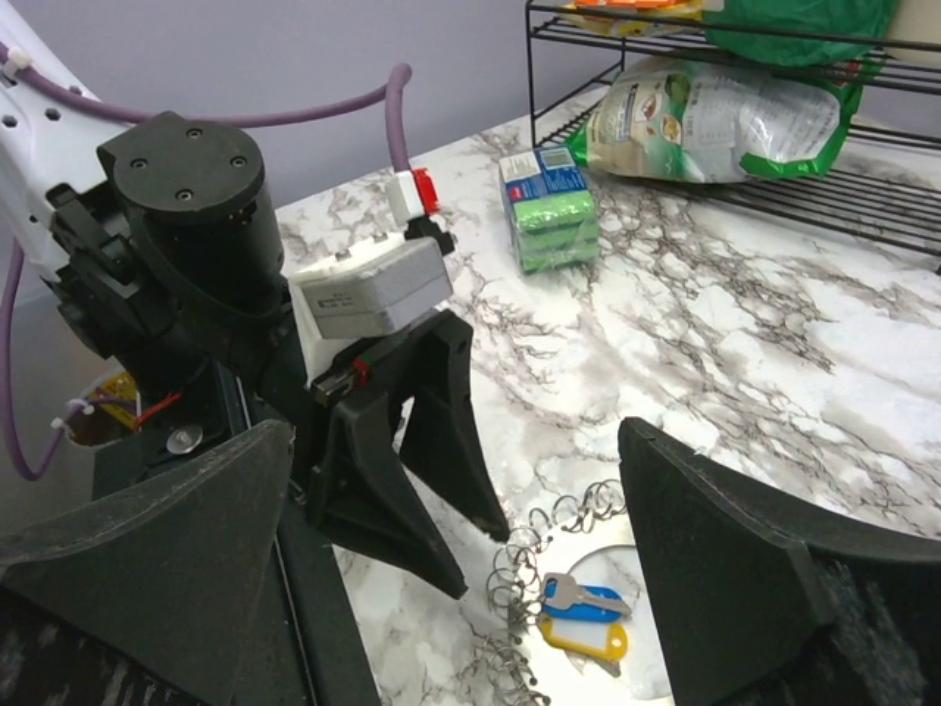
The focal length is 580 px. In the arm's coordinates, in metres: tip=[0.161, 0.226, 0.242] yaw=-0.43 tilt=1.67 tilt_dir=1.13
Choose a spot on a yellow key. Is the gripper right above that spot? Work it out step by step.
Yellow key: at (603, 640)
Spot straight below the gripper: (528, 697)
Gap right in the image ≈ 0.044 m
Gap up in the image ≈ 0.026 m
Image right, in the arm's axes = (cos(yaw), sin(yaw)) = (cos(-0.43), sin(-0.43)) = (0.909, -0.417)
Image up, in the arm's axes = (-sin(yaw), cos(yaw)) = (0.417, 0.909)
Move = gap right × image right + gap up × image up = 0.044 × (0.909, -0.417) + 0.026 × (0.417, 0.909) = (0.051, 0.005) m
Target = tip + move = (0.161, 0.226) + (0.051, 0.005) = (0.212, 0.231) m
Distance to move = √(0.051² + 0.005²) = 0.051 m
Lined up (within 0.02 m)? 0.051 ≥ 0.02, so no
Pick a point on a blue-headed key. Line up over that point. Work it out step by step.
Blue-headed key: at (593, 603)
Spot straight below the gripper: (528, 697)
Gap right in the image ≈ 0.042 m
Gap up in the image ≈ 0.043 m
Image right, in the arm's axes = (cos(yaw), sin(yaw)) = (cos(-0.43), sin(-0.43)) = (0.909, -0.417)
Image up, in the arm's axes = (-sin(yaw), cos(yaw)) = (0.417, 0.909)
Move = gap right × image right + gap up × image up = 0.042 × (0.909, -0.417) + 0.043 × (0.417, 0.909) = (0.056, 0.022) m
Target = tip + move = (0.161, 0.226) + (0.056, 0.022) = (0.217, 0.248) m
Distance to move = √(0.056² + 0.022²) = 0.060 m
Lined up to begin with (within 0.02 m)? 0.060 ≥ 0.02, so no
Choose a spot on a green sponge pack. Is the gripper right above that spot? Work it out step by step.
Green sponge pack: at (547, 199)
Spot straight below the gripper: (528, 697)
Gap right in the image ≈ 0.052 m
Gap up in the image ≈ 0.385 m
Image right, in the arm's axes = (cos(yaw), sin(yaw)) = (cos(-0.43), sin(-0.43)) = (0.909, -0.417)
Image up, in the arm's axes = (-sin(yaw), cos(yaw)) = (0.417, 0.909)
Move = gap right × image right + gap up × image up = 0.052 × (0.909, -0.417) + 0.385 × (0.417, 0.909) = (0.208, 0.328) m
Target = tip + move = (0.161, 0.226) + (0.208, 0.328) = (0.369, 0.554) m
Distance to move = √(0.208² + 0.328²) = 0.388 m
Lined up (within 0.02 m)? 0.388 ≥ 0.02, so no
